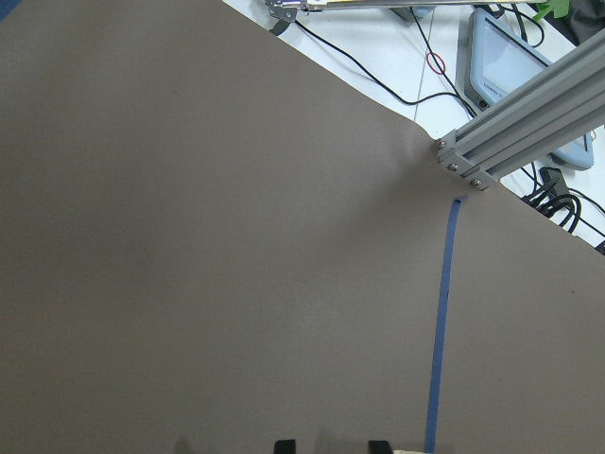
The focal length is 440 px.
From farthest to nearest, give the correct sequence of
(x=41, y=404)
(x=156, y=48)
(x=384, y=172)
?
(x=384, y=172), (x=156, y=48), (x=41, y=404)

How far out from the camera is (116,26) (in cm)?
32.7

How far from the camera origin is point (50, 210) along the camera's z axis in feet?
0.855

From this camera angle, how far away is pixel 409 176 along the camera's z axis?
0.426 m

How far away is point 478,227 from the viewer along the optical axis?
449 millimetres

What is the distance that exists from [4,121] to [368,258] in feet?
0.889

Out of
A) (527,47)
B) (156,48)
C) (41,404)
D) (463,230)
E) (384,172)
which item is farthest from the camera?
(527,47)

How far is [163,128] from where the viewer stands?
31.6cm

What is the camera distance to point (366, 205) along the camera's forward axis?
385 mm

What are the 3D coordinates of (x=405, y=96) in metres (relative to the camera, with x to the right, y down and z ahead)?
(0.149, -0.196, 0.644)

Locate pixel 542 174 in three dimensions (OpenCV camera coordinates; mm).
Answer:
(401, -92, 737)

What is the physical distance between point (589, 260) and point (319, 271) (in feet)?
1.267

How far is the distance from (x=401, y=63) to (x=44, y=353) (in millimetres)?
608

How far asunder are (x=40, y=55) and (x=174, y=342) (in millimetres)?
210

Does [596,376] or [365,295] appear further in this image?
[596,376]

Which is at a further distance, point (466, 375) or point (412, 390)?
point (466, 375)

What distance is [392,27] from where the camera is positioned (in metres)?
0.689

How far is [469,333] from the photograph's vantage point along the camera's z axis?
1.281 ft

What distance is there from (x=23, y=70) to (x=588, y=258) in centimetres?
59.9

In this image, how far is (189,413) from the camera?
0.258 meters

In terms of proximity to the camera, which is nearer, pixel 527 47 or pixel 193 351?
pixel 193 351

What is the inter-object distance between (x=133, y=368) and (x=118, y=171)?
4.95 inches

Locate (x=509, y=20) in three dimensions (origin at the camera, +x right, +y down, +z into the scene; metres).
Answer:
(0.429, -0.434, 0.907)
